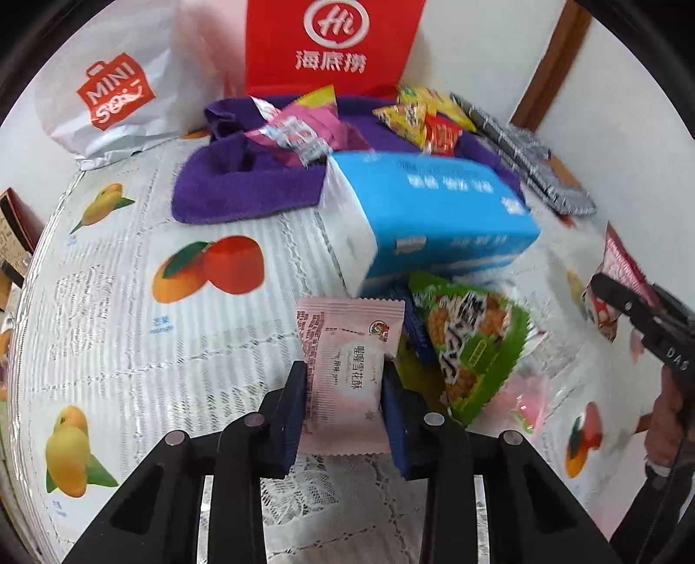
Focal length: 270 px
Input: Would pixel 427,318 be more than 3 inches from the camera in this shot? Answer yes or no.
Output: yes
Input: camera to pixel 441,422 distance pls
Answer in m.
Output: 0.073 metres
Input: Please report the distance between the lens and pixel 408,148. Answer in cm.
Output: 28.8 centimetres
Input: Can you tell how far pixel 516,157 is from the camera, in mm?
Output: 327 millimetres
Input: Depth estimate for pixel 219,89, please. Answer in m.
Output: 0.242 metres
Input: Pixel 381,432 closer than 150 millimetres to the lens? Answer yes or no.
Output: yes
